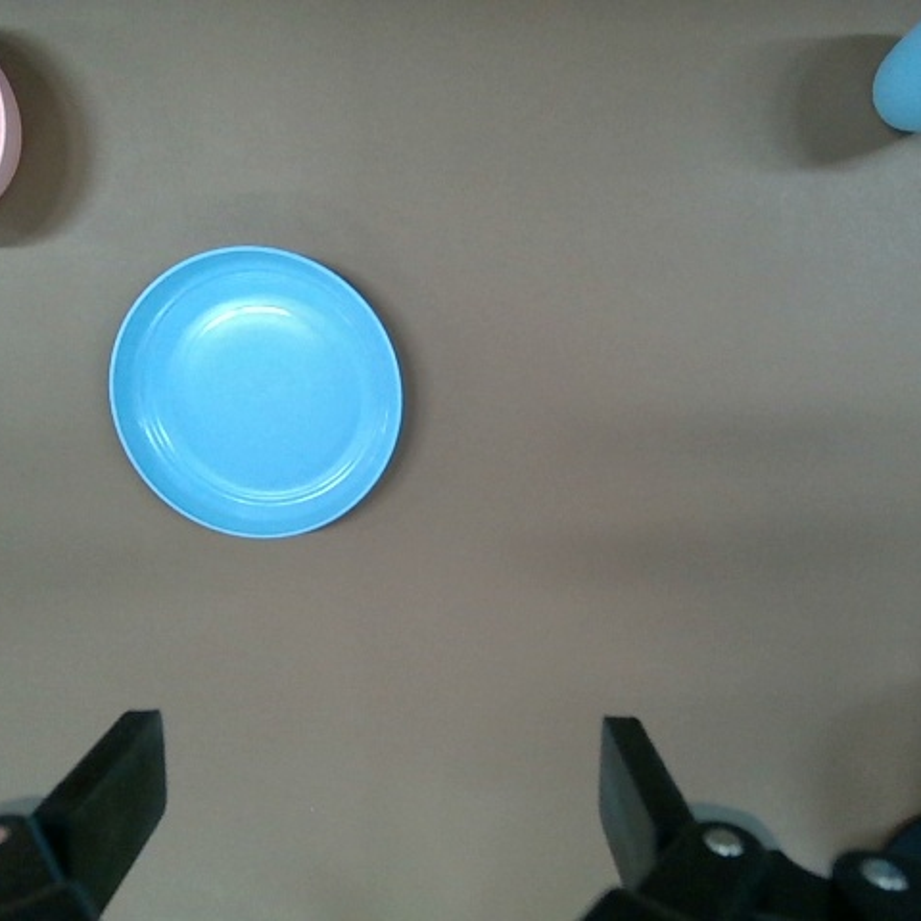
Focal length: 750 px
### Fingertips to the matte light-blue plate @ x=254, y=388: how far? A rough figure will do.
roughly 38 centimetres

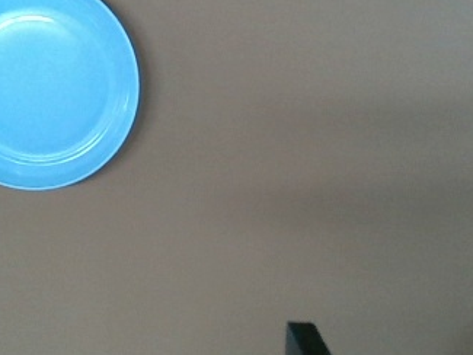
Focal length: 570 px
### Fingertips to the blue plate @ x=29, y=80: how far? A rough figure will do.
roughly 38 centimetres

